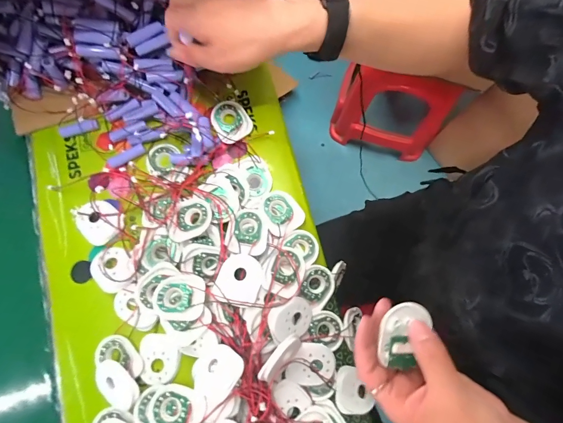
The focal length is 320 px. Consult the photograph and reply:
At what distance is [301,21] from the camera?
1.006ft

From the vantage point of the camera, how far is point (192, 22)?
31.7cm

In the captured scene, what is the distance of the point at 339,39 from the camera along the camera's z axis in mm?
326

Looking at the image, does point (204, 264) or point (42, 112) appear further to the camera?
point (42, 112)

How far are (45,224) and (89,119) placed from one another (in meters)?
0.150

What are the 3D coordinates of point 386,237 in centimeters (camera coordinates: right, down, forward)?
(16.5, 4.2, 50.2)

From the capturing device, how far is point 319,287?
0.398 metres

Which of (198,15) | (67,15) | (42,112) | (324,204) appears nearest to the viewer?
(198,15)

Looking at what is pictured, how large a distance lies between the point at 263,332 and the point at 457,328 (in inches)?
10.12

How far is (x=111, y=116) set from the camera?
43.8 cm

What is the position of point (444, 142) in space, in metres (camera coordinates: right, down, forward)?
(0.562, -0.238, 1.098)

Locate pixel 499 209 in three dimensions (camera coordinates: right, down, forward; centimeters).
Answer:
(24.8, -0.2, 36.3)

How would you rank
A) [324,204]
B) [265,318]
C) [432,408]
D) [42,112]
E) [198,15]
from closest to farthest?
[432,408], [198,15], [265,318], [42,112], [324,204]

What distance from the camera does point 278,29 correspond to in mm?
305

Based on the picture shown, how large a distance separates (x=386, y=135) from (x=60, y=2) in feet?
3.222

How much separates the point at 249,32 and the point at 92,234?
0.305 m

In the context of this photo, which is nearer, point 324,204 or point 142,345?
point 142,345

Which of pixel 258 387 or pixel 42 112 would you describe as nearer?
pixel 258 387

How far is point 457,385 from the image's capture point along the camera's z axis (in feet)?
0.815

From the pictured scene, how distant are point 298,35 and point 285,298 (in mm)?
278

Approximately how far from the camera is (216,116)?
0.444 metres

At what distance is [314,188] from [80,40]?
869 mm

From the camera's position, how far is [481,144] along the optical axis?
972 millimetres
